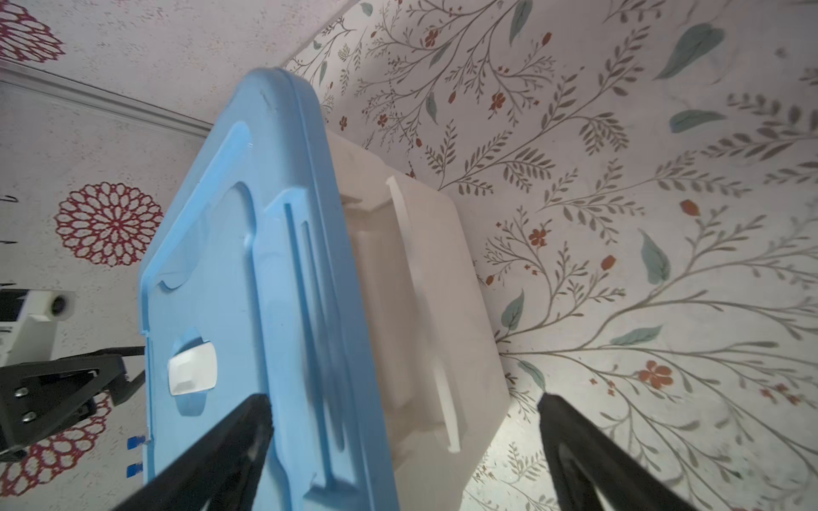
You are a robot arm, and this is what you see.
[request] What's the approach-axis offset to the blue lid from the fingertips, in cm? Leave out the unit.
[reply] 5.2
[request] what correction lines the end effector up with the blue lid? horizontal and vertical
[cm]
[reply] left 7.2; up 1.6
